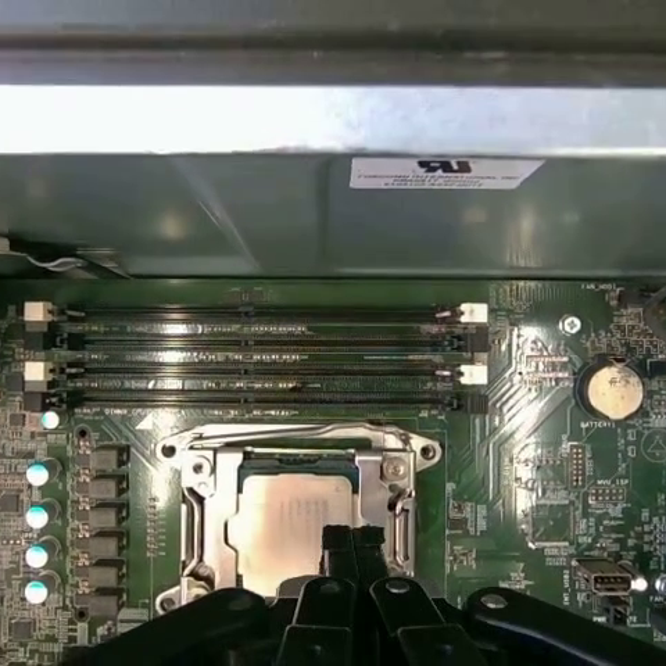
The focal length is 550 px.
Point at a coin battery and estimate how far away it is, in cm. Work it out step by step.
Location: (611, 393)
Edges: (576, 380), (644, 397)
Span in the image = sqrt((644 - 576)^2 + (397 - 380)^2) = 70 px
True span ≈ 2.4 cm
Distance from the camera = focal length * true span / span in the image = 550 * 2.4 / 70 = 18.9 cm
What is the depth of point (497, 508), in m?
0.20
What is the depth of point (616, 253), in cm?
15.4
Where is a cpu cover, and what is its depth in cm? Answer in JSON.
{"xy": [203, 489], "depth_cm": 19.8}
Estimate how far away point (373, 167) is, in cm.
9.0
